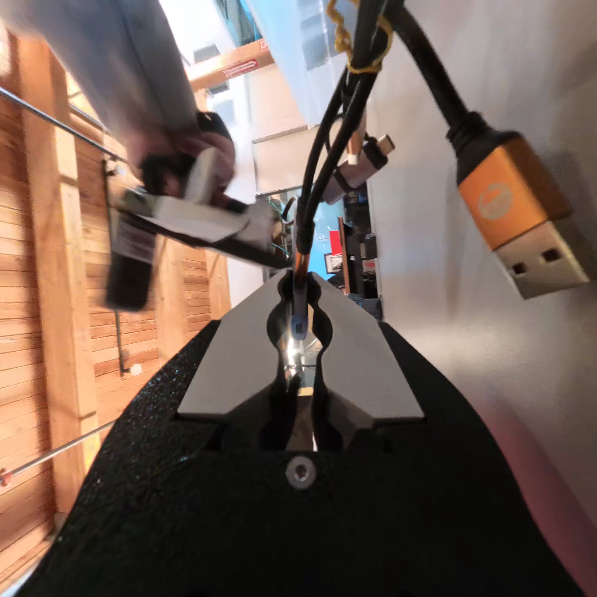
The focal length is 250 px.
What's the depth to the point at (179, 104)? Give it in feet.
About 0.6 feet.
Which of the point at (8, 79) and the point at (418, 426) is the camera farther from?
The point at (8, 79).
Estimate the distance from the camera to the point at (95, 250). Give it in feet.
About 8.7 feet.
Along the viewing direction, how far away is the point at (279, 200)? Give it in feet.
About 14.5 feet.
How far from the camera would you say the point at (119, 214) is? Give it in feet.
About 0.7 feet.
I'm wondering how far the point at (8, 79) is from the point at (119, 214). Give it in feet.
About 11.3 feet.
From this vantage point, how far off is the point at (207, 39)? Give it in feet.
About 12.7 feet.
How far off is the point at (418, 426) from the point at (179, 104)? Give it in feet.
About 0.8 feet.
